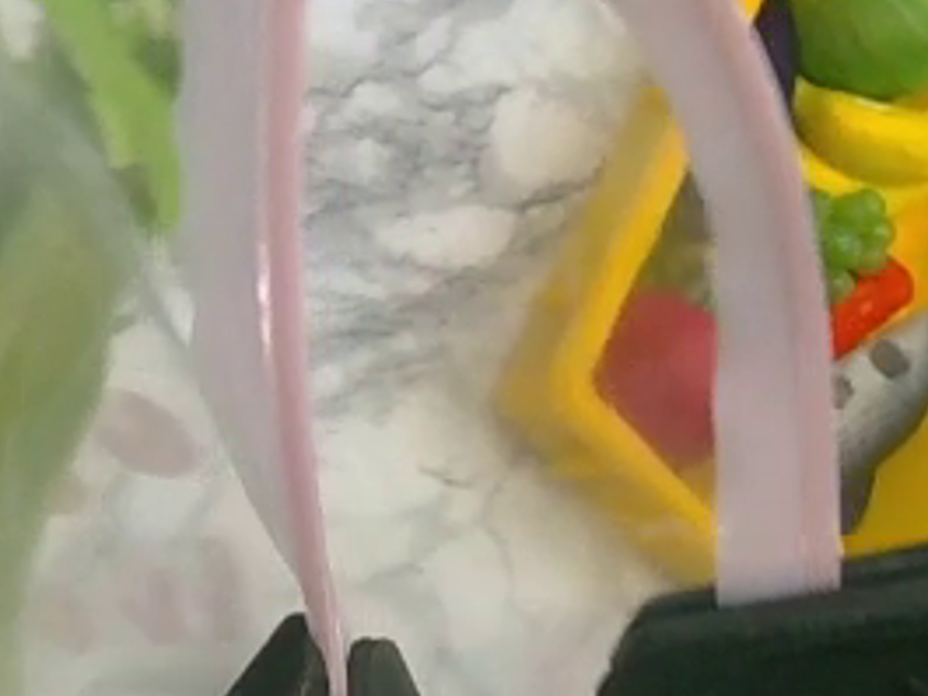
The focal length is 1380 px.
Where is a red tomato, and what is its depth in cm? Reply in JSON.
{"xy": [656, 372], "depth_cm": 53.1}
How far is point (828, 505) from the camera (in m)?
0.17
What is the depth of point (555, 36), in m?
0.61
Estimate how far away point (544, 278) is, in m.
0.59
